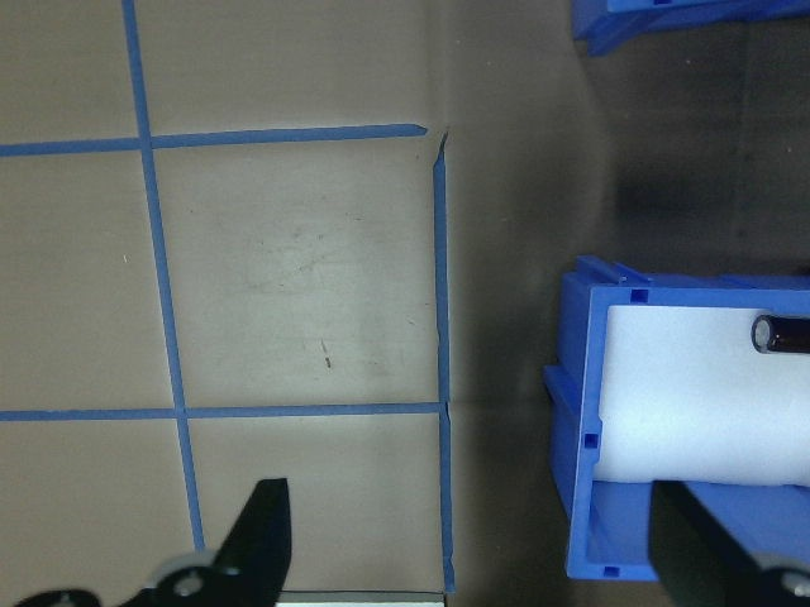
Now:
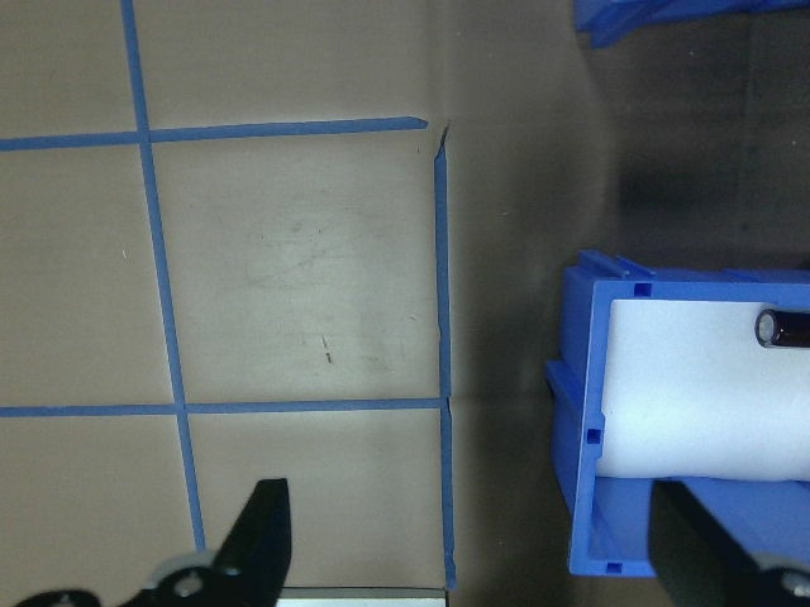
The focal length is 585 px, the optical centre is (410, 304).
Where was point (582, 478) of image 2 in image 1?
[580, 482]
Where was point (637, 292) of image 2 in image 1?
[634, 298]
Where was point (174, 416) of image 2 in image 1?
[174, 420]
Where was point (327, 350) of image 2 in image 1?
[326, 355]
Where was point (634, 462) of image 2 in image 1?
[632, 466]
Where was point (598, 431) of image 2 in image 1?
[595, 436]
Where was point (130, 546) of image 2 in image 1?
[130, 550]
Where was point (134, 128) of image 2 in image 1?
[136, 134]
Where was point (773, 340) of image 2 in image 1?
[769, 346]
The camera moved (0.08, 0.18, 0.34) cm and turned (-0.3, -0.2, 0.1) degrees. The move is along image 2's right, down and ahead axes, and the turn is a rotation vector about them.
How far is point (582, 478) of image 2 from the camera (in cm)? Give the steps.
Same point in image 1: (580, 482)
Lens distortion: small
With the camera's turn undone = (580, 482) rotated by (0.3, 0.2, -0.1) degrees = (582, 479)
Disparity in y = 479 − 478 = 1 px, too small to triangulate
Depth ≈ 38.1 cm
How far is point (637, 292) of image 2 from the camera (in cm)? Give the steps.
Same point in image 1: (634, 298)
Lens distortion: small
With the camera's turn undone = (634, 298) rotated by (0.3, 0.2, -0.1) degrees = (636, 295)
Disparity in y = 295 − 292 = 3 px, too small to triangulate
Depth ≈ 34.7 cm
